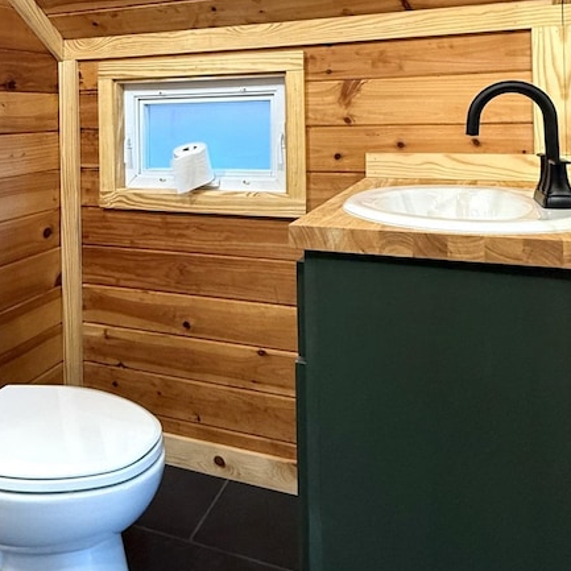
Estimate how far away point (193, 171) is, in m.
1.879
